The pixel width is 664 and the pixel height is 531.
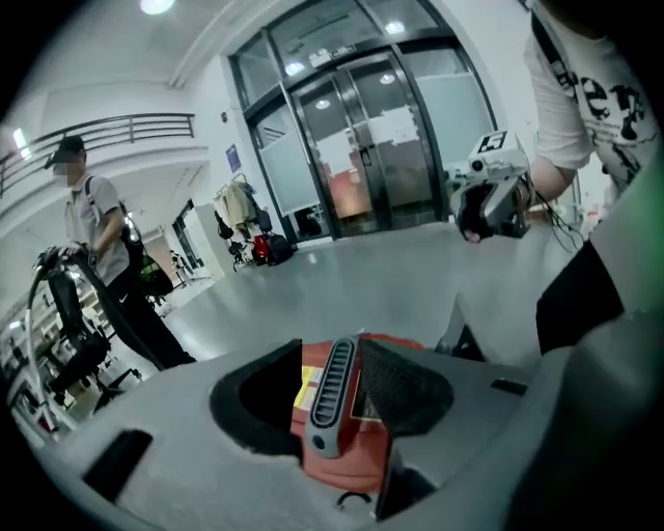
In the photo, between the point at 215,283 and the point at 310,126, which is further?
the point at 215,283

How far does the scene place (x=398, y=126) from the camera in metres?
1.526

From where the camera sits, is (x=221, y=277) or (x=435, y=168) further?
(x=221, y=277)

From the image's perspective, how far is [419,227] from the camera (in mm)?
2006

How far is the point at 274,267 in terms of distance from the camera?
239.2 centimetres

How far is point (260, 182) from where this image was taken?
2.463m

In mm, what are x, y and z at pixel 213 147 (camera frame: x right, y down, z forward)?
(-2396, -2355, 2269)

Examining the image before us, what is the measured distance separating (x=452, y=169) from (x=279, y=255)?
2818 mm

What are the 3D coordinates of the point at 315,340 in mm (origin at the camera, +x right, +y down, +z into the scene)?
(-86, 445, 832)

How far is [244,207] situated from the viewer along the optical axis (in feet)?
7.054

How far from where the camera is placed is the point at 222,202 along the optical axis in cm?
224.7

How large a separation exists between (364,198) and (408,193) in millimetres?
630

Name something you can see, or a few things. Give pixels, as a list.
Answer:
- grey handle [329,394]

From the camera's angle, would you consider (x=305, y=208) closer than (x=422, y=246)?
No

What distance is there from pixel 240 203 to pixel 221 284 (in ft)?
4.829

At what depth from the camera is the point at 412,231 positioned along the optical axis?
1945mm

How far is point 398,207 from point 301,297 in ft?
5.942

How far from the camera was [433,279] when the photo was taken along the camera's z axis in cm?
99.0
